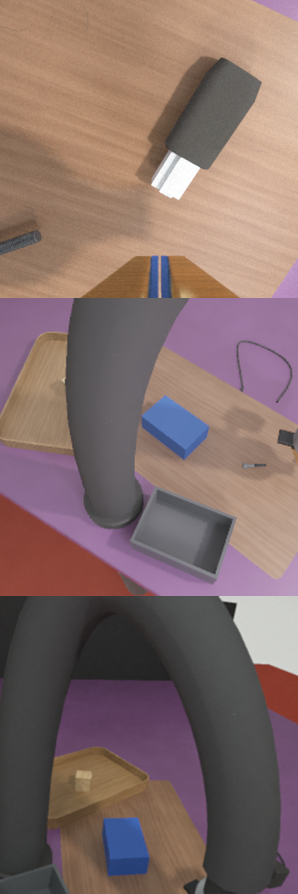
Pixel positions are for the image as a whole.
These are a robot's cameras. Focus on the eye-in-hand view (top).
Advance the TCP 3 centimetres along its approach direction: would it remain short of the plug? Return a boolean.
false

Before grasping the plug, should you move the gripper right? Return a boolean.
true

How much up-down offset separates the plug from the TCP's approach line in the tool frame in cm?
up by 4.1 centimetres

